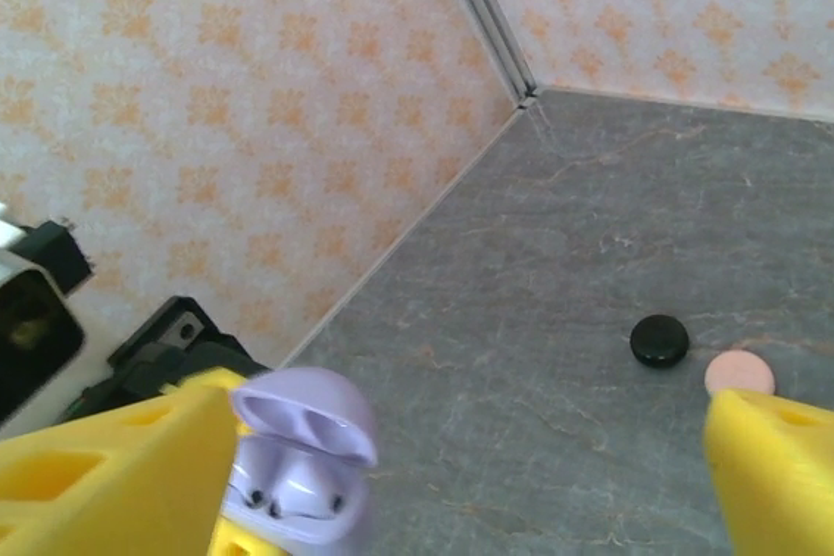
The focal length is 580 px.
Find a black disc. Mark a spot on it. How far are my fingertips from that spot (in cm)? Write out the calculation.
Where the fingertips would meet: at (471, 414), depth ≈ 9.3 cm
Black disc: at (658, 339), depth ≈ 49.1 cm
Forward = object depth - fingertip depth = 49.1 - 9.3 = 39.8 cm
Right of the fingertips ≈ 16.1 cm
Down from the fingertips ≈ 8.5 cm
Distance = √(forward² + right² + down²) = √(39.8² + 16.1² + 8.5²) = 43.8 cm
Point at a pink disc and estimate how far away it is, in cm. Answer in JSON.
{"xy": [736, 368], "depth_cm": 44.3}
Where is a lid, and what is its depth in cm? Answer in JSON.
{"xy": [311, 408], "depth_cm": 15.0}
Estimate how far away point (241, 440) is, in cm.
15.5
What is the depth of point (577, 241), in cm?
64.2
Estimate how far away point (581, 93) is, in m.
0.847
